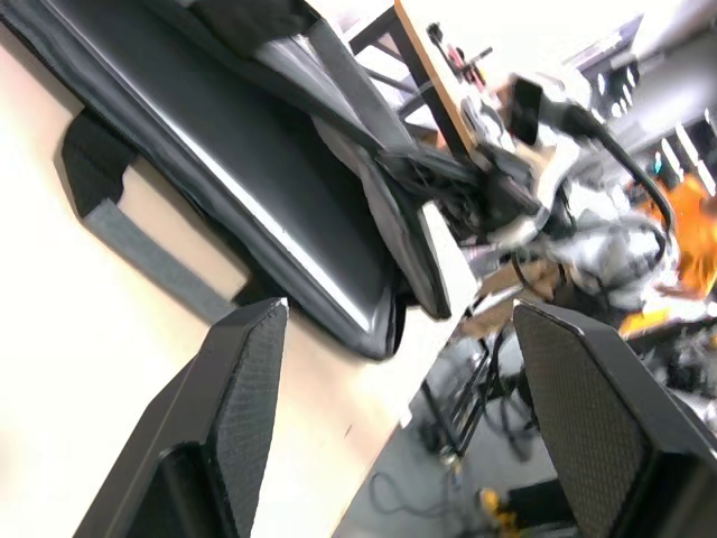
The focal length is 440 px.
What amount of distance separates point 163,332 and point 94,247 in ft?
0.173

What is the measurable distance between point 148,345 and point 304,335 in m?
0.115

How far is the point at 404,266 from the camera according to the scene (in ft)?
1.109

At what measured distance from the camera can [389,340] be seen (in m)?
0.363

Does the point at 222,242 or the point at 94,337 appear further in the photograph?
the point at 222,242

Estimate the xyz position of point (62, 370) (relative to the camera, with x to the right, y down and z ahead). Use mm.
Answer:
(-120, 41, 177)

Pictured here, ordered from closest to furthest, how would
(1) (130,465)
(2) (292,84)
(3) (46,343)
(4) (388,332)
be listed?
(1) (130,465) → (3) (46,343) → (2) (292,84) → (4) (388,332)

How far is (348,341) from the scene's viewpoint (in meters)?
0.326

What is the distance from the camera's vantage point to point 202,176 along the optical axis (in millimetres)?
246

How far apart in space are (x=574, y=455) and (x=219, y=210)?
22.0 centimetres

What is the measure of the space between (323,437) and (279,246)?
0.405 feet

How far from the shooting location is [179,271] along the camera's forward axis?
23.8cm

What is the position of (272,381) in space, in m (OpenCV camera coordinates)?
(-0.018, 0.023, 0.091)

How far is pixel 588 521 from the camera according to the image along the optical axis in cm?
7.0

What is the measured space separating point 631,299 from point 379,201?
23.5cm

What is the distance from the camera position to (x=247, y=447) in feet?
0.239

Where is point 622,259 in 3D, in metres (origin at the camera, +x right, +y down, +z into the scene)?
(0.213, -0.009, 0.348)

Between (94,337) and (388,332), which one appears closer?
(94,337)

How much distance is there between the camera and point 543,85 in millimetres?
280

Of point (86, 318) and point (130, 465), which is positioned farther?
point (86, 318)

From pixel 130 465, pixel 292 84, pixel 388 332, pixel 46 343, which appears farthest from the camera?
pixel 388 332

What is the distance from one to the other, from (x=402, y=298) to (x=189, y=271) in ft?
0.674

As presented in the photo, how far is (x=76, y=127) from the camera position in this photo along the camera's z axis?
225 mm
